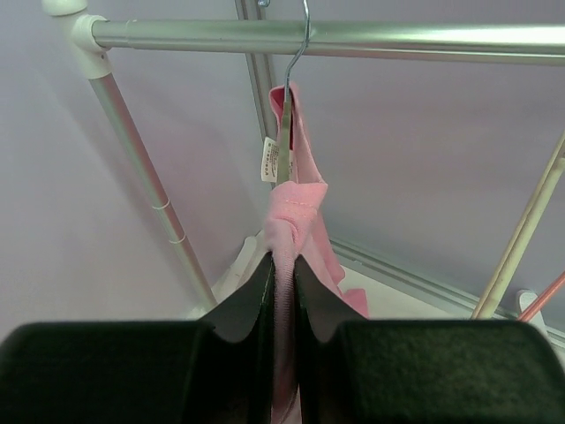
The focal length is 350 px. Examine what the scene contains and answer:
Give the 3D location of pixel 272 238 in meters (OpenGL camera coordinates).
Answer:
(-0.005, -0.009, -0.138)

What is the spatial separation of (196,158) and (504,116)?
0.428 m

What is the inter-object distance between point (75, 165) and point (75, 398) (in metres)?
0.420

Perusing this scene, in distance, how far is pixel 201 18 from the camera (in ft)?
1.495

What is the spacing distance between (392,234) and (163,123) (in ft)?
1.520

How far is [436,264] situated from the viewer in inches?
26.30

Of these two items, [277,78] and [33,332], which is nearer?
[33,332]

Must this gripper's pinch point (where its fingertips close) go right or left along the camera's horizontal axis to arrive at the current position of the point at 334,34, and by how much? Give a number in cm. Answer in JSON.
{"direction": "right", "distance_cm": 3.0}

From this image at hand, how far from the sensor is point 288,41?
0.210 metres

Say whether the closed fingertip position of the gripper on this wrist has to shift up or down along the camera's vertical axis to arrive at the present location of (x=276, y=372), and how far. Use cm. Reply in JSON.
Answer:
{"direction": "down", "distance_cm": 3.0}

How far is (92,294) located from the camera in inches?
18.14

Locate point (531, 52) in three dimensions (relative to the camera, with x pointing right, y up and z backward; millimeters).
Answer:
(125, 83, -173)

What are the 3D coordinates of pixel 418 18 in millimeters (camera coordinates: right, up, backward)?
(155, 232, -401)

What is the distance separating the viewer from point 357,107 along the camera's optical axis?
0.531 meters

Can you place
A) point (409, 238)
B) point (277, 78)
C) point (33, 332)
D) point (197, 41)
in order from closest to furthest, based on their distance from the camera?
point (33, 332)
point (197, 41)
point (277, 78)
point (409, 238)

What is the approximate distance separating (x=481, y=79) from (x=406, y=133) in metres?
0.125

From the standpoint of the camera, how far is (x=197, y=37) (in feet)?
0.761

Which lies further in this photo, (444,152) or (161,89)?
(444,152)

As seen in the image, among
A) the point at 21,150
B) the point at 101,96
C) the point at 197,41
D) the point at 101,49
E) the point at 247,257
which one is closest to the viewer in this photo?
the point at 197,41

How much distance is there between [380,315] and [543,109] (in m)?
0.399

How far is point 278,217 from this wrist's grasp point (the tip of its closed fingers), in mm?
19

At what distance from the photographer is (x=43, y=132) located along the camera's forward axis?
344 millimetres

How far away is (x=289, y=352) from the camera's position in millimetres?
112

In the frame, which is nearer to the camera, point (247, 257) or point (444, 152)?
point (444, 152)

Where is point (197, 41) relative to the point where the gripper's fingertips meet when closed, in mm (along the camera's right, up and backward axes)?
(-59, 138, -84)

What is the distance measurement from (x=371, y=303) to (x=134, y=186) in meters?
0.450

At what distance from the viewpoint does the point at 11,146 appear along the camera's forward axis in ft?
1.066
